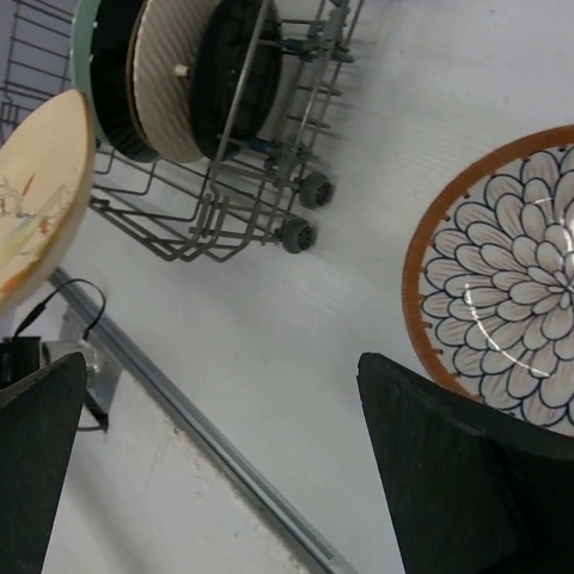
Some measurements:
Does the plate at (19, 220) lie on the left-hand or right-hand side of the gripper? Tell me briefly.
It's left for the plate at (19, 220).
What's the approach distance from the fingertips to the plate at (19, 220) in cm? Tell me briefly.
Something like 16.6 centimetres.
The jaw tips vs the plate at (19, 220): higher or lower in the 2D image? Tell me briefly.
The jaw tips are lower in the 2D image.
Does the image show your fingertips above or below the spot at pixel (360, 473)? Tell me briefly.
The fingertips appear above the spot at pixel (360, 473) in the image.
